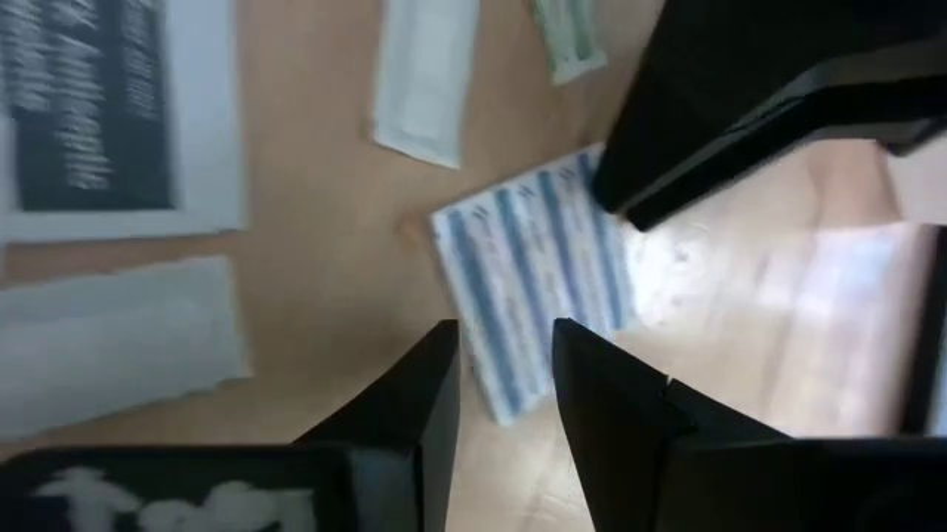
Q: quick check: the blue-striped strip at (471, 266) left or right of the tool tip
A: left
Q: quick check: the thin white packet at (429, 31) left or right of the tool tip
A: left
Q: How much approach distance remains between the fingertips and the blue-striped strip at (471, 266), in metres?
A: roughly 0.014m
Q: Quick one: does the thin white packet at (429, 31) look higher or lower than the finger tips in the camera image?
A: higher
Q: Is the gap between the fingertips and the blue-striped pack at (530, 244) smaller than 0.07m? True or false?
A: true
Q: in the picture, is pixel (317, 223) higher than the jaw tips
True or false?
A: true
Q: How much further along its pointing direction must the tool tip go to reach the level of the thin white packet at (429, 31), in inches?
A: roughly 0.9in
